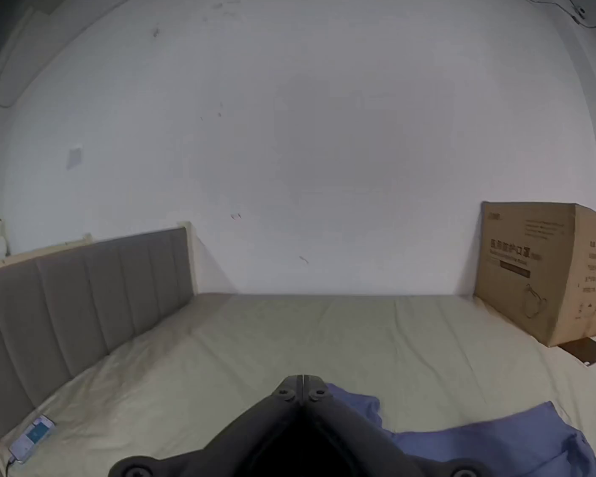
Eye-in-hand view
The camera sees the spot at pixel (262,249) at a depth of 115.1 cm.
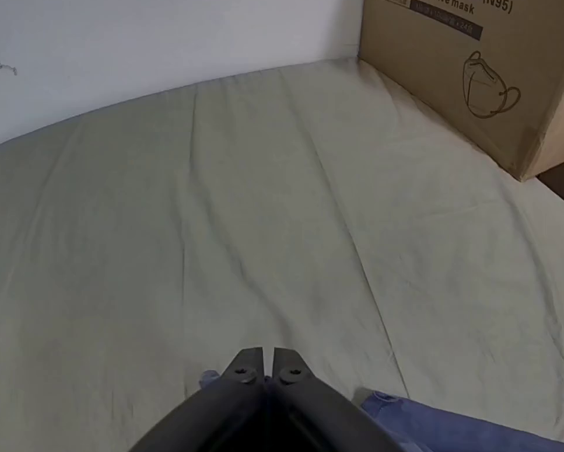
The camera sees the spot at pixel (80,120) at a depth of 63.8 cm.
